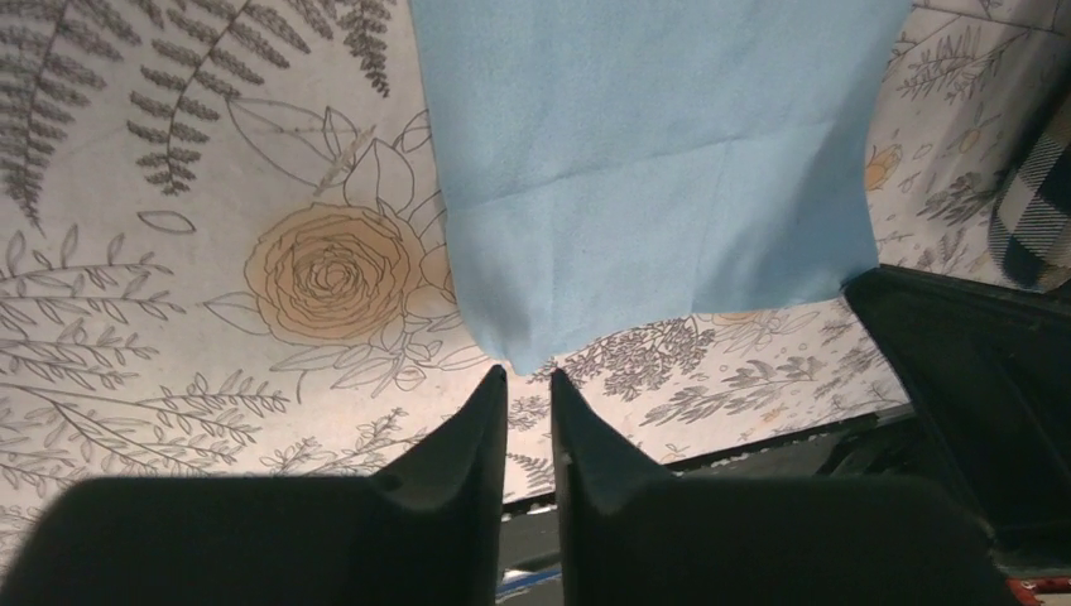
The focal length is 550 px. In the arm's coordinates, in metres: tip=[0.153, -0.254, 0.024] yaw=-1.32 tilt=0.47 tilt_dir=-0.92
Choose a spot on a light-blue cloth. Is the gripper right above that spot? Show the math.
Light-blue cloth: pixel (648, 125)
Going straight down, the gripper lands at: (505, 336)
Offset right in the image: about 0.042 m
Offset up in the image: about 0.056 m
Image right, in the arm's axes = (cos(yaw), sin(yaw)) = (cos(-1.32), sin(-1.32)) = (0.248, -0.969)
Image up, in the arm's axes = (-sin(yaw), cos(yaw)) = (0.969, 0.248)
Move = offset right * image right + offset up * image up = 0.042 * (0.248, -0.969) + 0.056 * (0.969, 0.248) = (0.065, -0.027) m
New position = tip + move = (0.153, -0.254) + (0.065, -0.027) = (0.218, -0.281) m
Distance to move = sqrt(0.065^2 + (-0.027)^2) = 0.070 m
Lined up (within 0.02 m)? 0.070 >= 0.02, so no
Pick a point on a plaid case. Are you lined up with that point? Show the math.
Plaid case: pixel (1032, 211)
Going straight down, the gripper lands at: (505, 336)
Offset right in the image: about 0.198 m
Offset up in the image: about 0.011 m
Image right, in the arm's axes = (cos(yaw), sin(yaw)) = (cos(-1.32), sin(-1.32)) = (0.248, -0.969)
Image up, in the arm's axes = (-sin(yaw), cos(yaw)) = (0.969, 0.248)
Move = offset right * image right + offset up * image up = 0.198 * (0.248, -0.969) + 0.011 * (0.969, 0.248) = (0.060, -0.189) m
New position = tip + move = (0.153, -0.254) + (0.060, -0.189) = (0.213, -0.443) m
Distance to move = sqrt(0.060^2 + (-0.189)^2) = 0.198 m
Lined up (within 0.02 m)? 0.198 >= 0.02, so no
